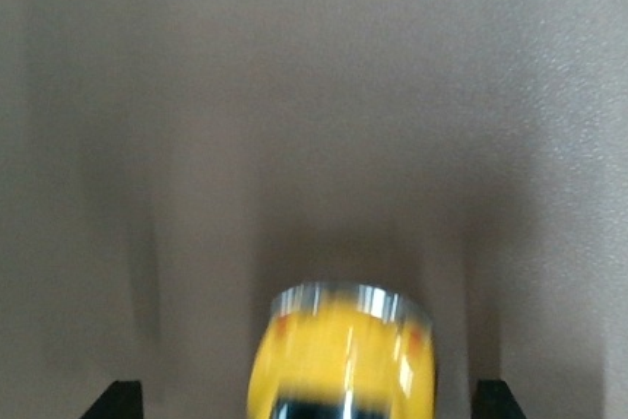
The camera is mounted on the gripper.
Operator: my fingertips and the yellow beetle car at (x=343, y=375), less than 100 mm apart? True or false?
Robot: true
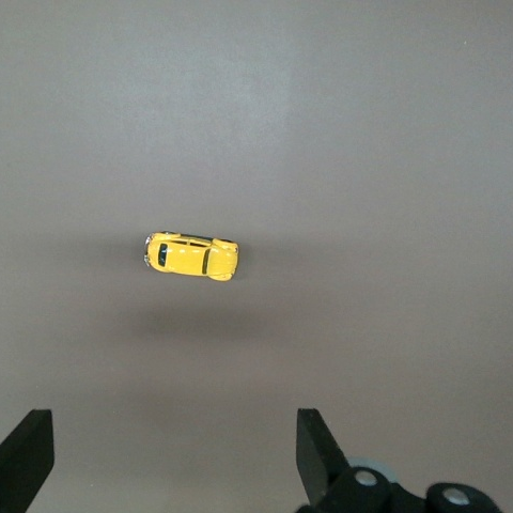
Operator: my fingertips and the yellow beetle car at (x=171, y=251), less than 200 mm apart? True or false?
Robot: false
